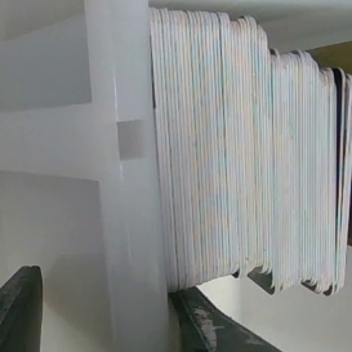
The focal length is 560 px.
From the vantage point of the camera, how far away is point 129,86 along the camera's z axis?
100 mm

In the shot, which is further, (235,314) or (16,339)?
(235,314)

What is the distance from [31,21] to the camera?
0.168 metres

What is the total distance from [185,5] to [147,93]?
2.1 cm

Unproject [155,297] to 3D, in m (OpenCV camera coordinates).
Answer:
(-0.004, 0.023, 0.105)

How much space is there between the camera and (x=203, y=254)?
0.114 meters

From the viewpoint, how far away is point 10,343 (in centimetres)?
9.1

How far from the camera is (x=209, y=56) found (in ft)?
0.366

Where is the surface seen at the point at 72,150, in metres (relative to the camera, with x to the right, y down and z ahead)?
(-0.020, -0.005, 0.108)

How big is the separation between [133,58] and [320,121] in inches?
2.00

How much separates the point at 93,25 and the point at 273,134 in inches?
1.83

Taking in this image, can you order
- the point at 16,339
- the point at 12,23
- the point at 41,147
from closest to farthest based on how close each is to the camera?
the point at 16,339, the point at 41,147, the point at 12,23

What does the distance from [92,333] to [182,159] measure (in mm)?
45

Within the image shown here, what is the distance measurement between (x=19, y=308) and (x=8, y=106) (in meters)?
0.065

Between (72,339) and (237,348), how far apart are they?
0.180ft

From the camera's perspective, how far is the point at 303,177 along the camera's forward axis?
12.9 centimetres

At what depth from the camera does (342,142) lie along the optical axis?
5.31 inches

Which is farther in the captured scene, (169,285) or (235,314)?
(235,314)

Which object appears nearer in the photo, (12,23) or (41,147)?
(41,147)

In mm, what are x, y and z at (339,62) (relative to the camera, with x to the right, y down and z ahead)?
(41, -29, 151)

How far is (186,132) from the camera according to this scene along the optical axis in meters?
0.109

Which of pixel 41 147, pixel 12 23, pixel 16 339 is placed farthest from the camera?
pixel 12 23

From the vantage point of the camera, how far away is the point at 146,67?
10.2 centimetres
